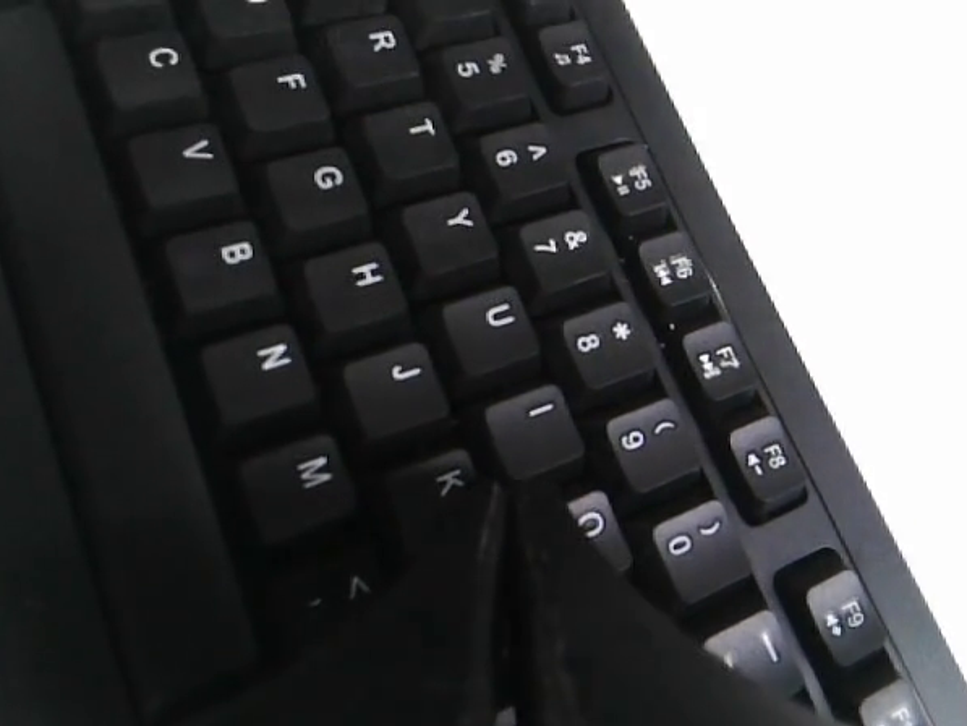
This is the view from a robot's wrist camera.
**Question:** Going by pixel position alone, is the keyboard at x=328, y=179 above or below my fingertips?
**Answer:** above

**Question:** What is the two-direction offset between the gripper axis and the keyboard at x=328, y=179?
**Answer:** left by 31 mm and up by 54 mm

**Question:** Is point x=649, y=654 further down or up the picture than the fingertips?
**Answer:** down

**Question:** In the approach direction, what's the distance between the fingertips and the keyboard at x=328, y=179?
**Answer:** 40 mm

